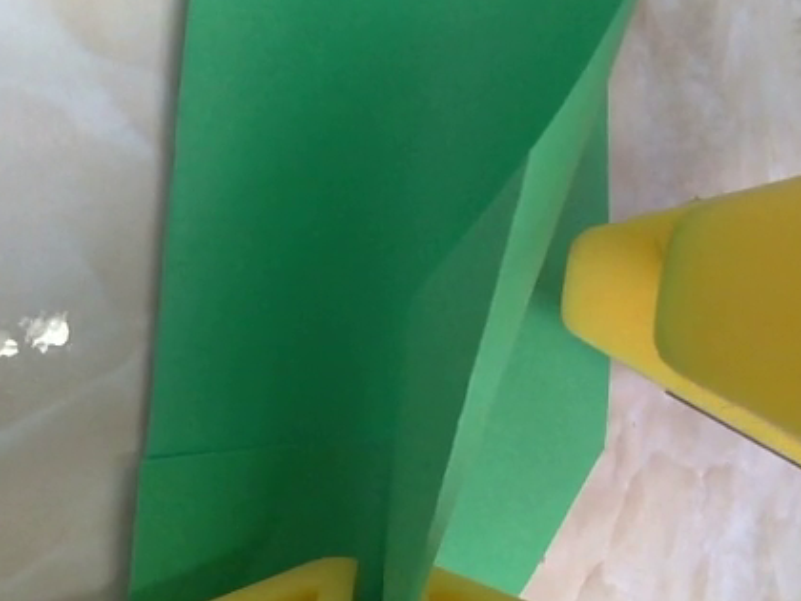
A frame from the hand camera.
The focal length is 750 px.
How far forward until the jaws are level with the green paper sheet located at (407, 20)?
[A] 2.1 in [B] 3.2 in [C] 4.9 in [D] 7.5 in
A
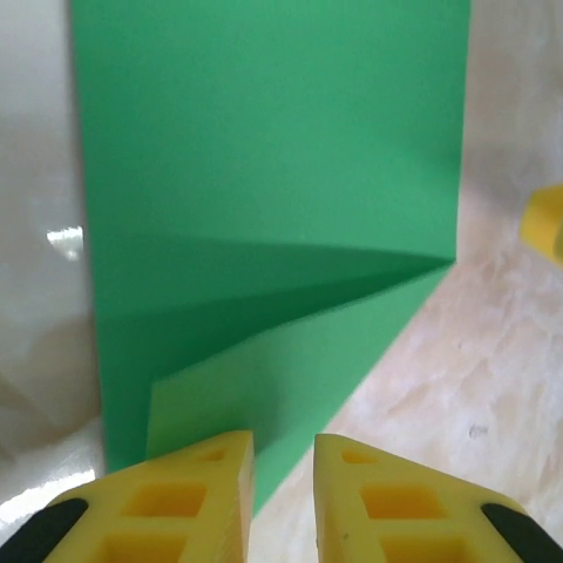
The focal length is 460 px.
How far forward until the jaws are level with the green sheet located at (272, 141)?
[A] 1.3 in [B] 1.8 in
B
